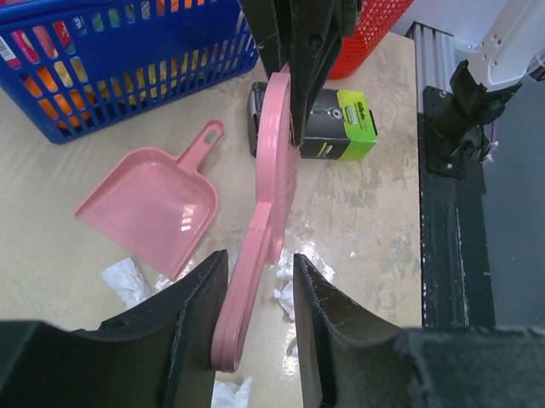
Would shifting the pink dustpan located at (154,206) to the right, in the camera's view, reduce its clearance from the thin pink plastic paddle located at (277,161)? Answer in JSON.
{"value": "yes"}

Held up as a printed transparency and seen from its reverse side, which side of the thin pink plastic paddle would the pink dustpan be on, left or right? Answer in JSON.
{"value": "right"}

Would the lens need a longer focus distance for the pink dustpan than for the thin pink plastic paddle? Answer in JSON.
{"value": "yes"}

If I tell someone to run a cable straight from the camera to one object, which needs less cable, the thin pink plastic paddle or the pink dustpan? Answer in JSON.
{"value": "the thin pink plastic paddle"}

